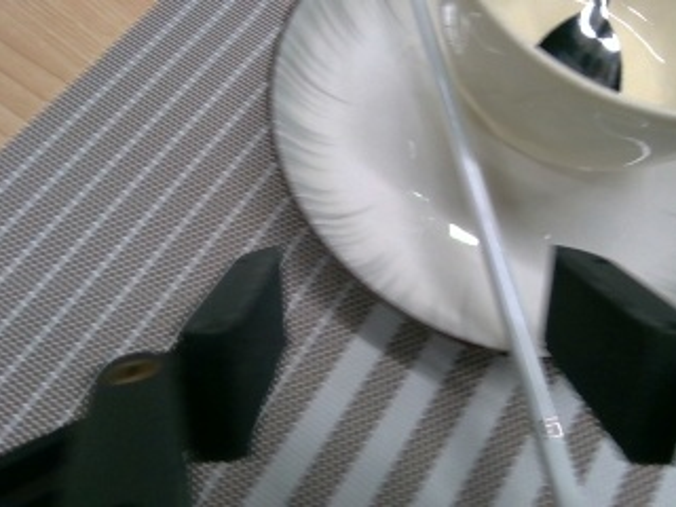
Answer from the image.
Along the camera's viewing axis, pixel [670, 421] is seven centimetres out.
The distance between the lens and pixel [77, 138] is nineteen centimetres.
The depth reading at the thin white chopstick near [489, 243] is sixteen centimetres.
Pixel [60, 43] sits twenty centimetres from the camera.
